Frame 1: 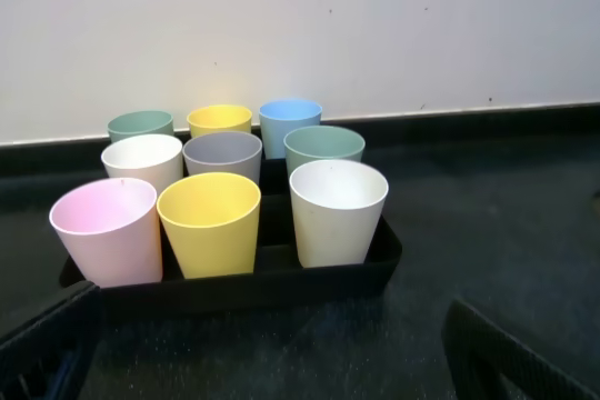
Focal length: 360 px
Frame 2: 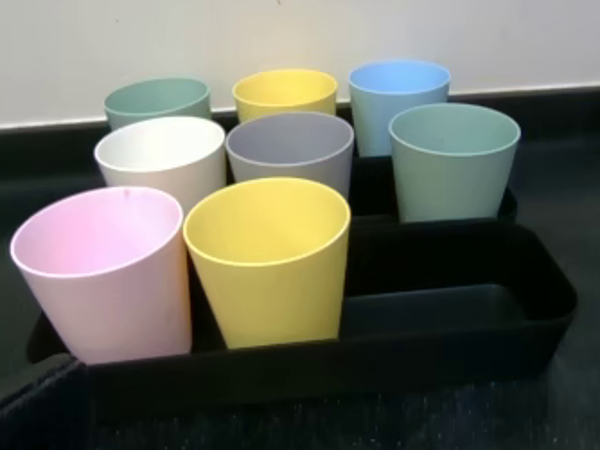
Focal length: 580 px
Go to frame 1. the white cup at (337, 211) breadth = 6 centimeters
